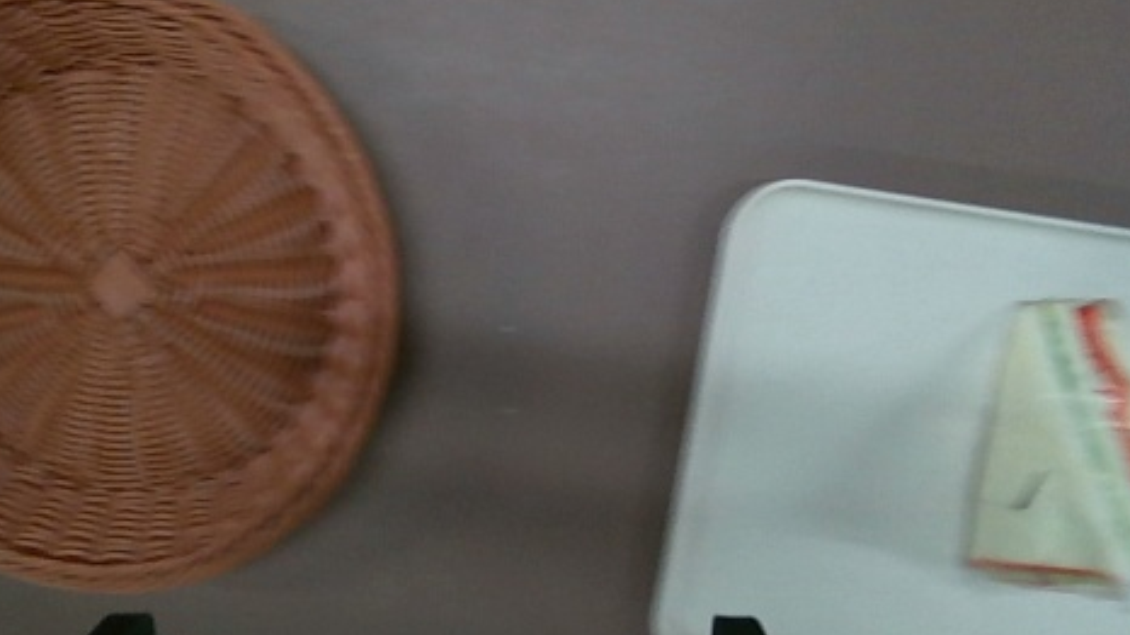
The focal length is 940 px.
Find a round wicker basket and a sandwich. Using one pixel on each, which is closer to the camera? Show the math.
Round wicker basket: pixel (95, 275), depth ≈ 47.5 cm
Sandwich: pixel (1077, 442), depth ≈ 41.7 cm
Depths: 41.7 < 47.5
Closer: sandwich
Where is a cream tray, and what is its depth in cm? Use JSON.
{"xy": [820, 437], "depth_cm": 48.4}
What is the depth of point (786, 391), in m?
0.481
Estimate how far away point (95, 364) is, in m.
0.480
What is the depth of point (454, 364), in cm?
48.7
